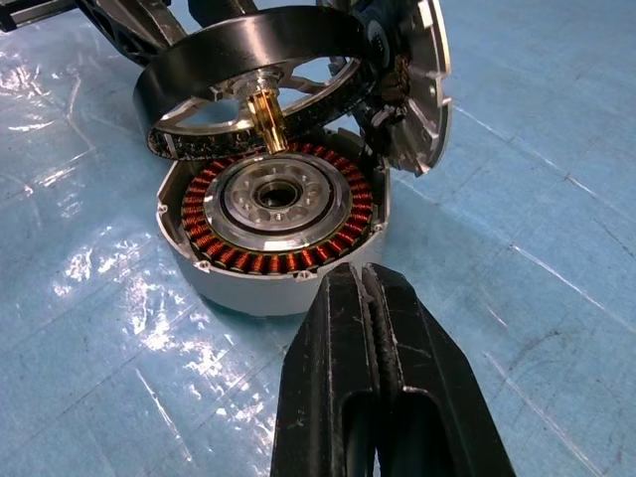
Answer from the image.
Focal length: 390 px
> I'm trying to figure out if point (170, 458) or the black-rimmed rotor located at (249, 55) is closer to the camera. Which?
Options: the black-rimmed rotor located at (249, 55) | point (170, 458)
the black-rimmed rotor located at (249, 55)
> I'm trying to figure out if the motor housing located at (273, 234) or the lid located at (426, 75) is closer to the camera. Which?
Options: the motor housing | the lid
the lid
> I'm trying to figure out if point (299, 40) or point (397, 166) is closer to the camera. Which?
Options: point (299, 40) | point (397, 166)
point (299, 40)
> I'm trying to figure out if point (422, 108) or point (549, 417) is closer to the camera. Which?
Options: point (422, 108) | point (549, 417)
point (422, 108)
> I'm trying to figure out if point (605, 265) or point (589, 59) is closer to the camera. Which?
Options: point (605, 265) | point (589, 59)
point (605, 265)
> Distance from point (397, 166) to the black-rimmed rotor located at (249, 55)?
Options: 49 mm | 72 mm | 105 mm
72 mm
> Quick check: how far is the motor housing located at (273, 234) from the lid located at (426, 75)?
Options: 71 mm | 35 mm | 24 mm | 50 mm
71 mm
